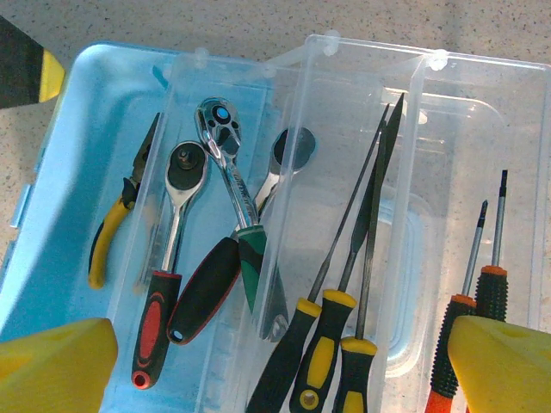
Operator: Would nudging the camera rightward bring the screwdriver located at x=444, y=383 closer to the middle of the view?
Robot: Yes.
Operator: Hand placement for shoving the screwdriver located at x=444, y=383 away from the gripper: left or right side of it, from the camera's view?
Robot: Left.
Operator: If you cut the photo in half but wanted to keep the black handle located at x=151, y=342, which half would you throw away, left or right?
Robot: Right.
